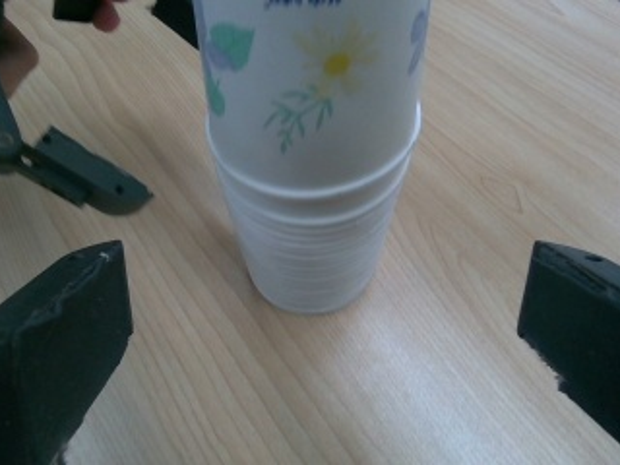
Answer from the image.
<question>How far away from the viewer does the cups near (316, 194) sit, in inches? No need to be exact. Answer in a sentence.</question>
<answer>Seen from the camera, the cups near (316, 194) lies at a depth of 5 inches.</answer>
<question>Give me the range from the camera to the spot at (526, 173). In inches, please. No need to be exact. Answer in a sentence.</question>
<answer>Measured from the camera, the spot at (526, 173) is 10 inches away.</answer>
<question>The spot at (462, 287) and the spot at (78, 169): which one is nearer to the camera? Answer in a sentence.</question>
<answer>Between the spot at (462, 287) and the spot at (78, 169), the one that comes first in depth is the spot at (78, 169).</answer>
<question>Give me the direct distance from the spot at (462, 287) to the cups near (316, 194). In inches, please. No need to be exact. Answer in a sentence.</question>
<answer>The segment joining the spot at (462, 287) and the cups near (316, 194) has a length of 5 inches.</answer>
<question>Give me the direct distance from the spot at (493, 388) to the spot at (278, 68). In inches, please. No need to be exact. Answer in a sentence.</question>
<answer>Measured in 3D, the distance from the spot at (493, 388) to the spot at (278, 68) is 7 inches.</answer>
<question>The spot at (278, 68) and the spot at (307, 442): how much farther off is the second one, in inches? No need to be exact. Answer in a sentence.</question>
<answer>From the camera, the spot at (307, 442) is more distant than the spot at (278, 68) by 4 inches.</answer>
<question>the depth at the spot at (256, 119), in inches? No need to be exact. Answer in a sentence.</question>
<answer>Looking through the camera, the spot at (256, 119) is about 4 inches away.</answer>
